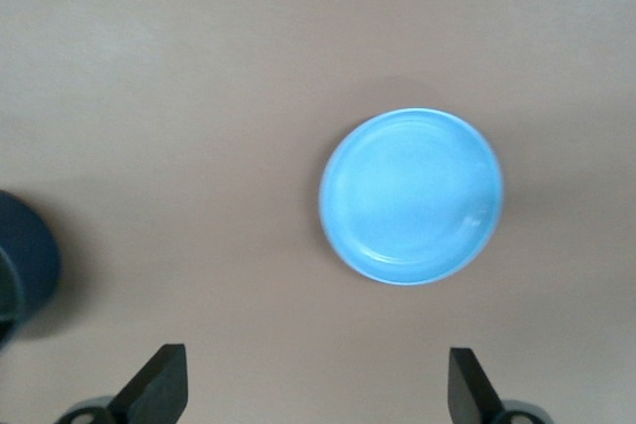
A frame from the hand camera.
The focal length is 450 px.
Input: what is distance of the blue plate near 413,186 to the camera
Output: ~498 millimeters.
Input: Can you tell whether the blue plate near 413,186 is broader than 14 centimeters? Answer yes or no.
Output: Yes.
